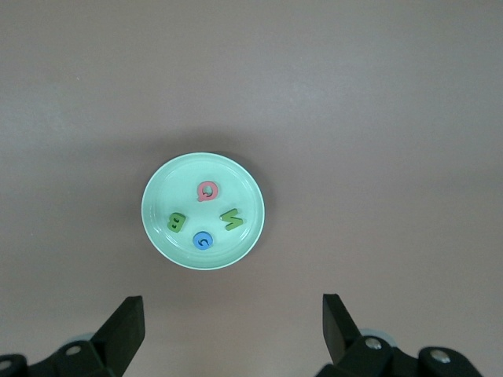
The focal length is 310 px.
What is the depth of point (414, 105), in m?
0.482
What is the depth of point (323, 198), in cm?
51.4
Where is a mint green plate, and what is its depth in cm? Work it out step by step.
Position in the image: (182, 208)
Edge pixels: (141, 211), (264, 211)
Size in the image = 264 - 141 = 123 px
True size ~ 19.7 cm
Distance = focal length * true size / size in the image = 310 * 19.7 / 123 = 49.7 cm
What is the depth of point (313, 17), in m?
0.451
